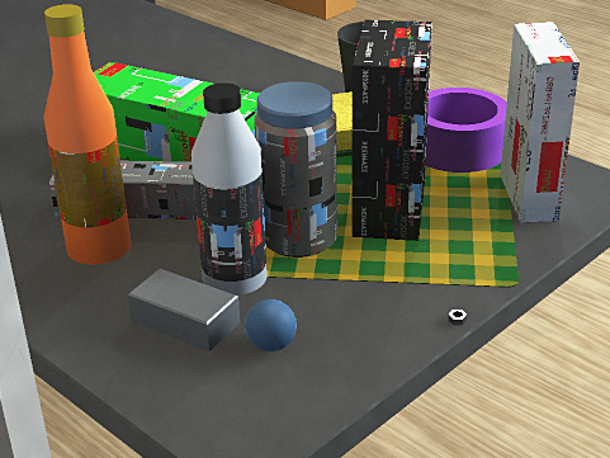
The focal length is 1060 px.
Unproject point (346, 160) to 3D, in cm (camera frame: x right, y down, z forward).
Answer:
(4.4, -7.2, 112.2)

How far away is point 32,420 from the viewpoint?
532mm

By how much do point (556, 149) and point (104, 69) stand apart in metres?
0.492

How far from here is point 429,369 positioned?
846 millimetres

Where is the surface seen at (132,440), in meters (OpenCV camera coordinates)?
(-0.130, 0.160, 0.798)

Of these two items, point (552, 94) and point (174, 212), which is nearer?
point (552, 94)

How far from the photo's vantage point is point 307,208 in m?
0.936

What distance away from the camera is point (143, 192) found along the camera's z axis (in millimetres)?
1016

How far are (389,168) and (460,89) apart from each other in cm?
23.8

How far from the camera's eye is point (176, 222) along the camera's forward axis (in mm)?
1027

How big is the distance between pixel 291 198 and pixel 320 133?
6.5 centimetres

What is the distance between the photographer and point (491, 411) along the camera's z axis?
1686 millimetres

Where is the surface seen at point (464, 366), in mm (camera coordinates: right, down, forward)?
(267, 229, 1781)

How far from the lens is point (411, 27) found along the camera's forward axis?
38.17 inches

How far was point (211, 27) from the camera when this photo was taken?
1446 millimetres

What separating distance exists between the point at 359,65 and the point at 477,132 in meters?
0.215

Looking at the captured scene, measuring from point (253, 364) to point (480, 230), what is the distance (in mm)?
280

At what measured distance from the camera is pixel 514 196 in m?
1.030

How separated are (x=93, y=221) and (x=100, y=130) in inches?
3.46
